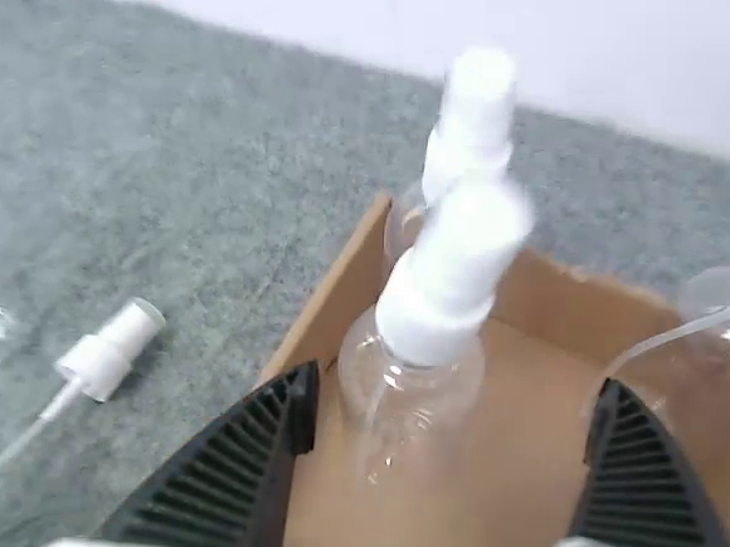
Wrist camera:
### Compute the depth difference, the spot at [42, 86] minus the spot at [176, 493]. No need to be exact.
0.27 m

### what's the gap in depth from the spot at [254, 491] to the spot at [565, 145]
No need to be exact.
0.24 m

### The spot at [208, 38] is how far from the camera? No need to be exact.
0.38 m

